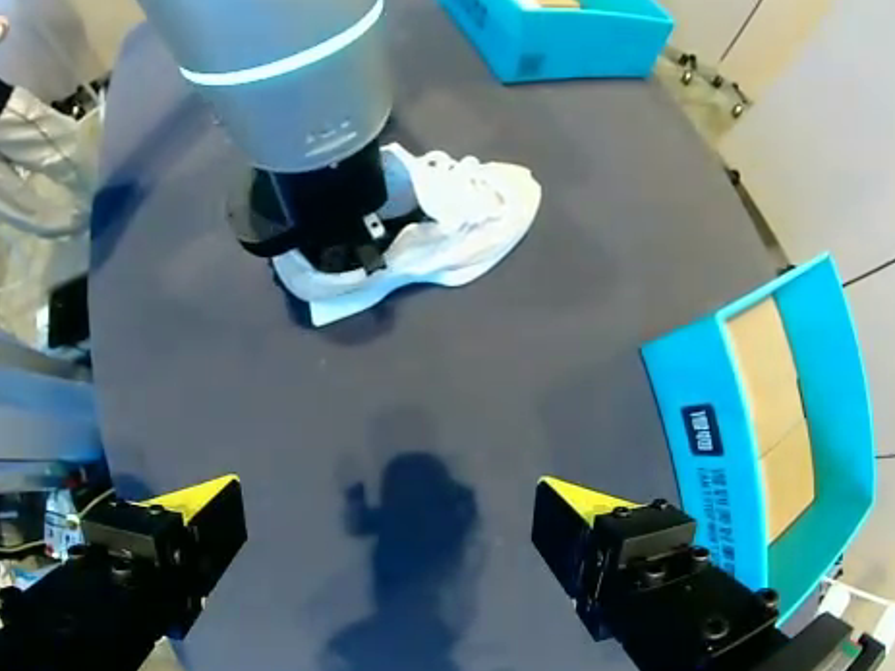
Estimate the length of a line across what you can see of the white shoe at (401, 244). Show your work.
True size ≈ 23.7 cm
Edges: (321, 325), (482, 164)
Size in pixels = √((482 − 321)² + (325 − 164)²) = 228 px
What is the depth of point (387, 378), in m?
0.410
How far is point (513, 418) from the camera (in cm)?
39.6
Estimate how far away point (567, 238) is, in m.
0.437
